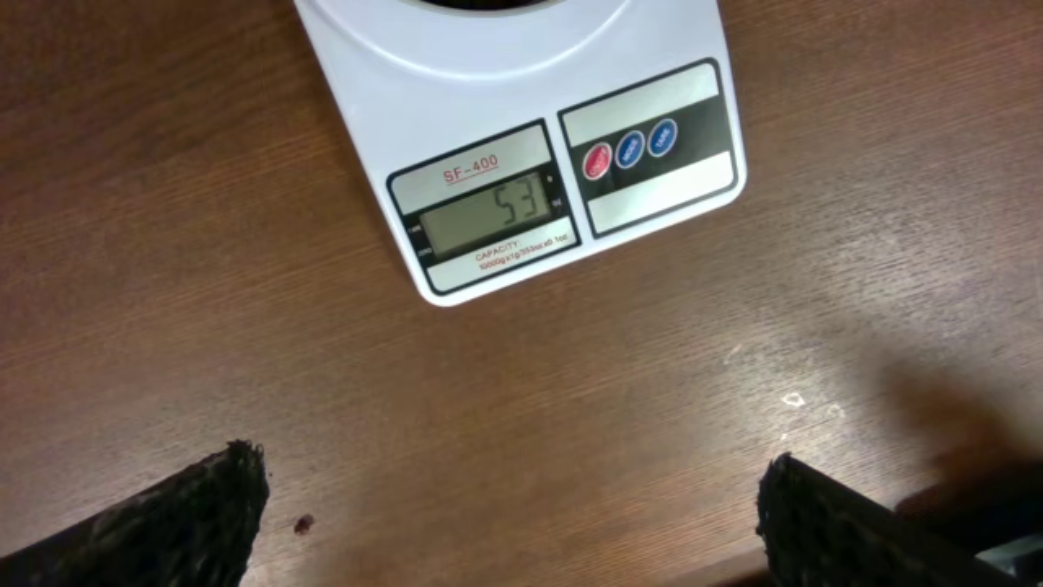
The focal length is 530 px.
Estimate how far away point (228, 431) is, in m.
0.253
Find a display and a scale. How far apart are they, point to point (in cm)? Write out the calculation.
Display: at (506, 206), depth ≈ 22.1 cm
Scale: at (541, 114), depth ≈ 21.0 cm
Difference in the image plane ≈ 3.7 cm
Depth difference = 22.1 - 21.0 = 1.1 cm
Straight-line distance = sqrt(difference in the image plane^2 + depth difference^2) = sqrt(3.7^2 + 1.1^2) = 3.9 cm
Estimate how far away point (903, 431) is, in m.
0.289
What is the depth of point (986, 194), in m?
0.262
